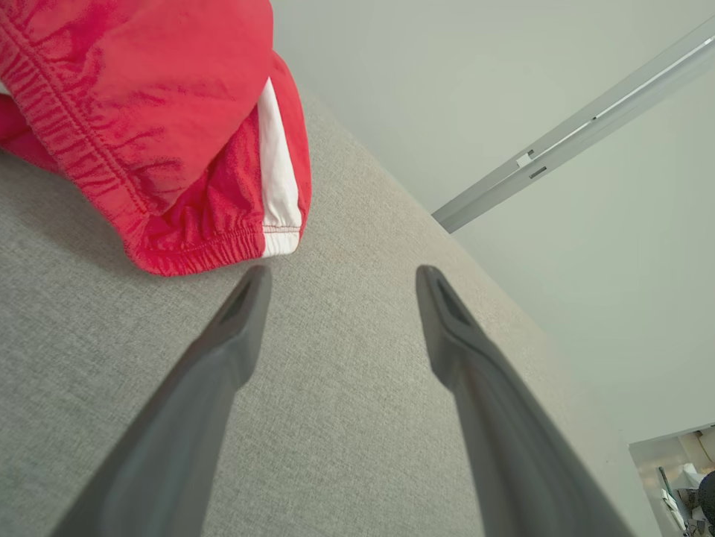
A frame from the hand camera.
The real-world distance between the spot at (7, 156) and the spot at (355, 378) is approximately 22cm.
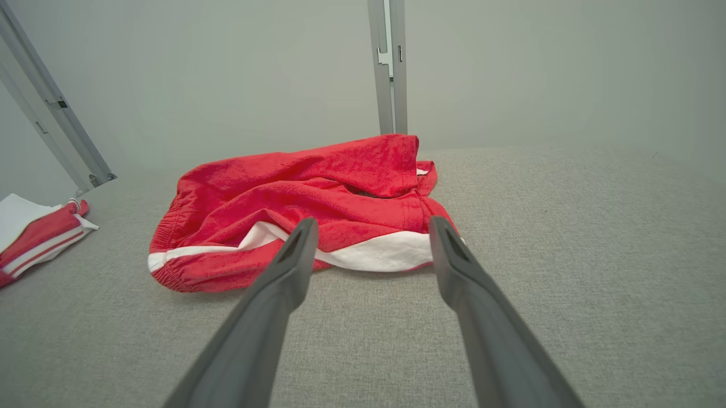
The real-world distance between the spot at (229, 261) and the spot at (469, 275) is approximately 23cm.
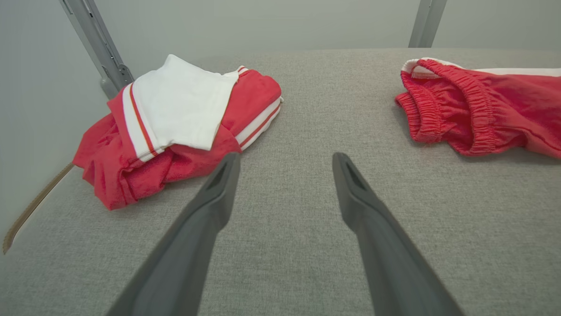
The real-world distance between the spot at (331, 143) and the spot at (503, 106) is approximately 15cm.
